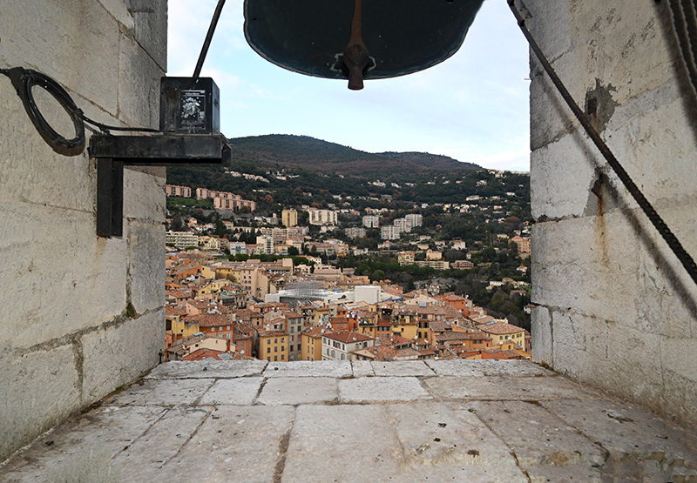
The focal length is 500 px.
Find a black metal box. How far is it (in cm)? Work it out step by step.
Location: (189, 106)
Opposite edges: (159, 97), (219, 115)
Size in the image = √((219 − 159)² + (115 − 97)²) = 63 px
Physical size ≈ 20.2 cm
Distance from the camera = focal length × physical size / size in the image = 500 × 20.2 / 63 = 160.3 cm
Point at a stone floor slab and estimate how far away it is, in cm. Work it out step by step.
Location: (506, 389)
Opposite edges: (426, 385), (597, 392)
Size in the image = √((597 − 426)² + (392 − 385)²) = 171 px
Physical size ≈ 62.5 cm
Distance from the camera = focal length × physical size / size in the image = 500 × 62.5 / 171 = 182.7 cm
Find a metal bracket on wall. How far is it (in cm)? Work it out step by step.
Location: (144, 157)
Opposite edges: (97, 188), (222, 136)
Size in the image = √((222 − 97)² + (188 − 136)²) = 135 px
Physical size ≈ 44.2 cm
Distance from the camera = focal length × physical size / size in the image = 500 × 44.2 / 135 = 163.7 cm
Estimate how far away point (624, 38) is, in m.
1.62
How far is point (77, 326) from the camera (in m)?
1.55
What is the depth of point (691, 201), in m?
1.39
